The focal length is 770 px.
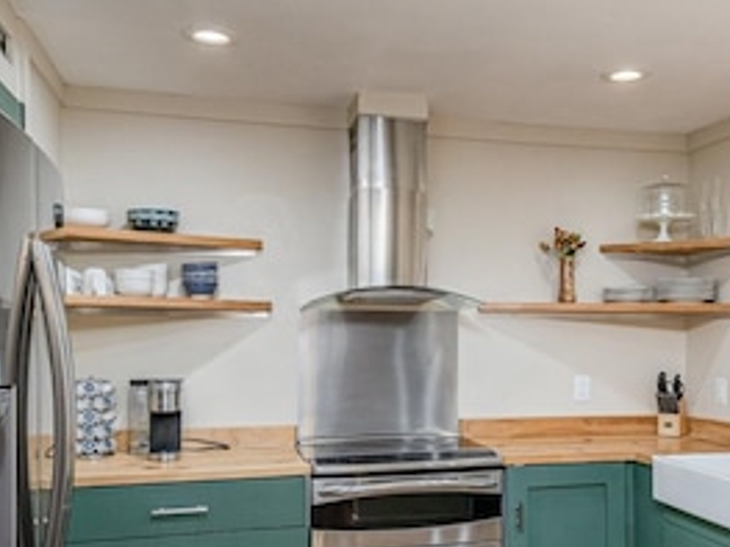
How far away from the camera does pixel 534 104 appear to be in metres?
3.35

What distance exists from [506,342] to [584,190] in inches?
33.5

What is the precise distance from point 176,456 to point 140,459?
0.42ft

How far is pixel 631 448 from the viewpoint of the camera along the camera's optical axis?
3.22 meters

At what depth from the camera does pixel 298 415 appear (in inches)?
135

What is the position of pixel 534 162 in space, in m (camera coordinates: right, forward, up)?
(0.84, 3.69, 0.53)

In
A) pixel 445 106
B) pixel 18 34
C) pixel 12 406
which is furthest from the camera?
pixel 445 106

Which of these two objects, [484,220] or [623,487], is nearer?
[623,487]

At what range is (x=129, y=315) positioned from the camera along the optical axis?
3.30 metres

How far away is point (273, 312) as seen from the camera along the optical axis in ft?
11.2

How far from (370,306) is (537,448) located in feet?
3.19

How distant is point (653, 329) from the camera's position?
3.70 meters

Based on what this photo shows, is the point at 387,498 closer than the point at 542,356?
Yes

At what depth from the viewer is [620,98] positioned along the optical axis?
10.5ft

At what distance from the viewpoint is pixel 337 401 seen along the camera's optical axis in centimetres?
346

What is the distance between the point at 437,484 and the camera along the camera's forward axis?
9.44ft

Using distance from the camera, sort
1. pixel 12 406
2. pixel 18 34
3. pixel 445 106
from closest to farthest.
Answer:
pixel 12 406 < pixel 18 34 < pixel 445 106

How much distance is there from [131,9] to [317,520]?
5.92ft

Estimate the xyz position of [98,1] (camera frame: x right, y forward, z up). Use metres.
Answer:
(-0.77, 2.47, 0.80)

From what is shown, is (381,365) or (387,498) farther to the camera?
(381,365)

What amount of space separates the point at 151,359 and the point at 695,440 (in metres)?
2.48

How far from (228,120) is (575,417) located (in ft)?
6.88

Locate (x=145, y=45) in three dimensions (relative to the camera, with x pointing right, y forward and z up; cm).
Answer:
(-73, 284, 77)
